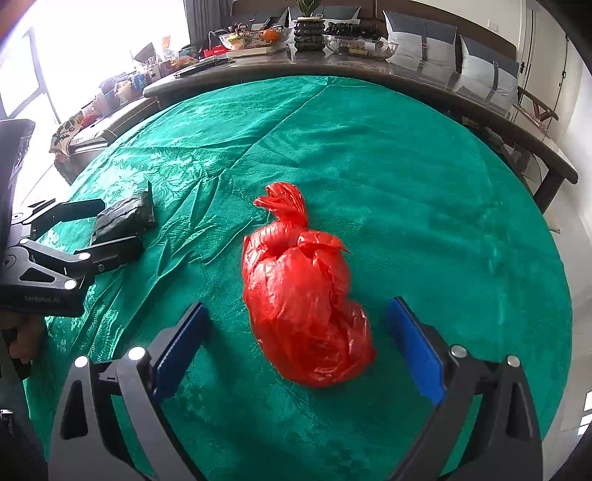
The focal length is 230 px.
> In this picture, how far from the camera is the knotted red plastic bag? A rough figure will do. (Use "missing" if it's out of view.)
Estimated at 81 mm.
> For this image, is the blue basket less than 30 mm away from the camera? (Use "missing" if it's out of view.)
missing
> How far does the camera sit from the spot at (x=366, y=333)? A rough figure will do.
79 mm or so.
> I want to know how far the spot at (x=143, y=305) is from the camera. A rough figure will do.
I'd say 108 mm.
